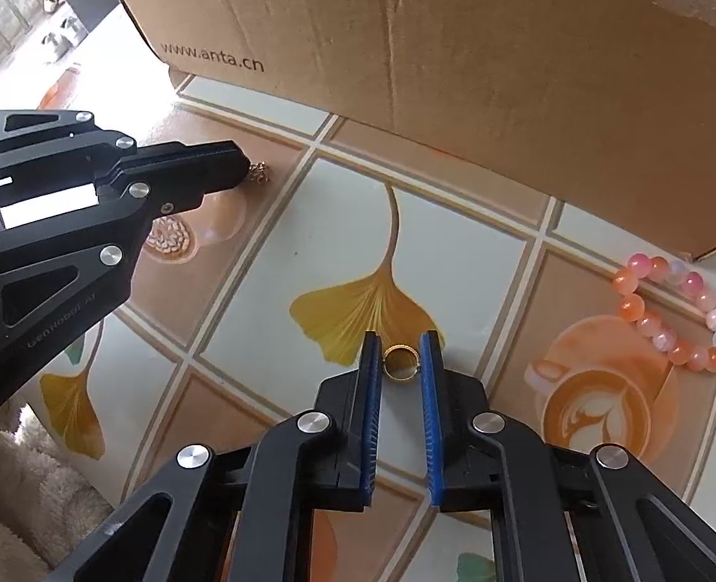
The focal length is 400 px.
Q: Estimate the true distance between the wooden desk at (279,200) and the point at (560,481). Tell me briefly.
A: I can't see the wooden desk here.
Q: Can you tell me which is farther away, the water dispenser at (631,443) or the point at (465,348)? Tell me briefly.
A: I can't spot any water dispenser.
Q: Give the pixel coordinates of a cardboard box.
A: (493,40)
